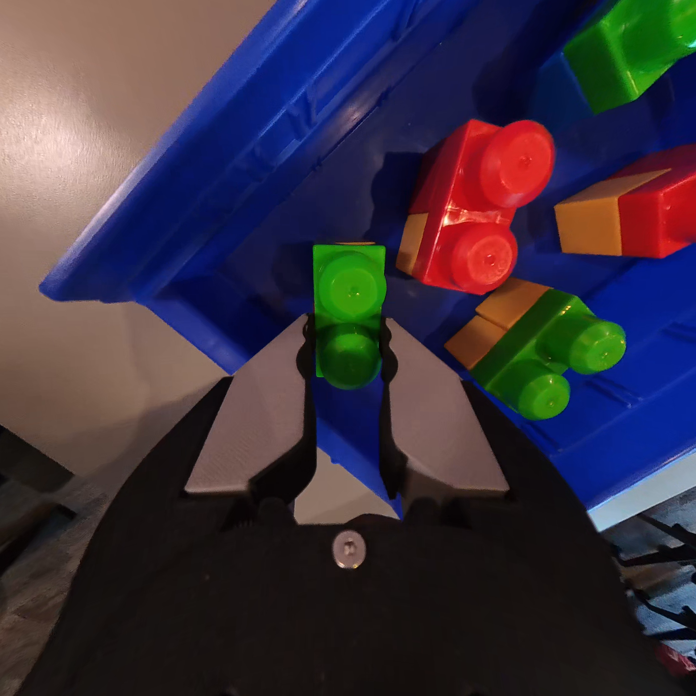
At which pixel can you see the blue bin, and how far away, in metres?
(211,181), 0.093 metres

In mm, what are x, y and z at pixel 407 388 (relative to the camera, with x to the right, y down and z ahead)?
(18, 13, 90)

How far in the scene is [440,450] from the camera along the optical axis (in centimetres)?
7.1

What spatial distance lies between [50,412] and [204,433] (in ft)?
0.699

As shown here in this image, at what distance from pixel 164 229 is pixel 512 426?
0.398ft

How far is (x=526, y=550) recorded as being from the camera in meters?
0.053

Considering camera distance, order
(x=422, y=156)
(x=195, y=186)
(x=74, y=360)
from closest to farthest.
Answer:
(x=195, y=186)
(x=422, y=156)
(x=74, y=360)

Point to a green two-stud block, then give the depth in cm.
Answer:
(348, 290), 11.3 cm

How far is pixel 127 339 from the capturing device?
0.620 ft

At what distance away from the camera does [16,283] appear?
0.556ft

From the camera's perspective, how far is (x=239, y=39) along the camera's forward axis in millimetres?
139

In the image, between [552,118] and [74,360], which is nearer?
[552,118]

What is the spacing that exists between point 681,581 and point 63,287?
10.662 ft

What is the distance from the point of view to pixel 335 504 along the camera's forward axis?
26.3 cm

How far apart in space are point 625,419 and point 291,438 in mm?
175

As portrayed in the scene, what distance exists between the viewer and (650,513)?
155.5 centimetres

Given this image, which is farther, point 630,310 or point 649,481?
point 649,481

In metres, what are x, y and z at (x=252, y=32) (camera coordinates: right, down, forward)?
(-0.021, -0.070, 0.065)

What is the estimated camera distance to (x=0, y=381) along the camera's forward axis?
0.190 meters
